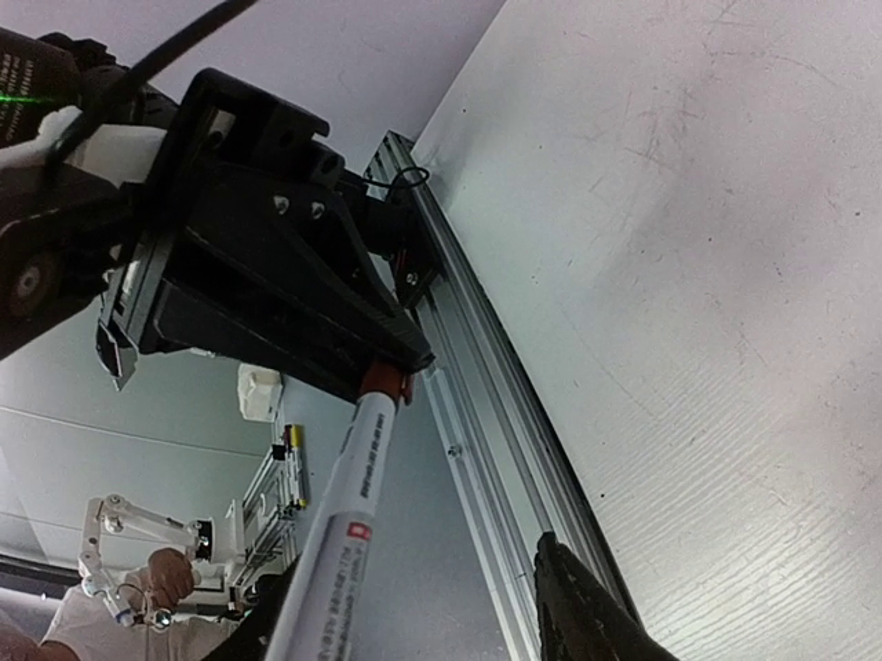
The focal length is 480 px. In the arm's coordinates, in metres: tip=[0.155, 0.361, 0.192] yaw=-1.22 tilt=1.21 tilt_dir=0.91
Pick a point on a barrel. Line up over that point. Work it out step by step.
Barrel: pixel (345, 510)
Where the gripper would land: (745, 522)
Gap right in the image ≈ 0.007 m, after correcting for the viewing angle (in raw pixels, the point is left of the landing spot)
Gap up in the image ≈ 0.011 m
Image right, in the arm's axes = (cos(yaw), sin(yaw)) = (cos(-1.22), sin(-1.22)) = (0.344, -0.939)
Image up, in the arm's axes = (-sin(yaw), cos(yaw)) = (0.939, 0.344)
Move = gap right · image right + gap up · image up = 0.007 · (0.344, -0.939) + 0.011 · (0.939, 0.344) = (0.013, -0.003) m
Target = tip + move = (0.155, 0.361) + (0.013, -0.003) = (0.168, 0.358) m
Length of the move = √(0.013² + (-0.003)²) = 0.013 m
Lined up already (within 0.02 m)? 0.013 < 0.02, so yes
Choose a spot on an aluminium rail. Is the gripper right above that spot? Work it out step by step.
Aluminium rail: pixel (483, 413)
Where the gripper would land: (745, 522)
Gap right in the image ≈ -0.196 m
Gap up in the image ≈ 0.111 m
Image right, in the arm's axes = (cos(yaw), sin(yaw)) = (cos(-1.22), sin(-1.22)) = (0.344, -0.939)
Image up, in the arm's axes = (-sin(yaw), cos(yaw)) = (0.939, 0.344)
Move = gap right · image right + gap up · image up = -0.196 · (0.344, -0.939) + 0.111 · (0.939, 0.344) = (0.037, 0.222) m
Target = tip + move = (0.155, 0.361) + (0.037, 0.222) = (0.192, 0.583) m
Length of the move = √(0.037² + 0.222²) = 0.225 m
Lined up (within 0.02 m)? 0.225 ≥ 0.02, so no
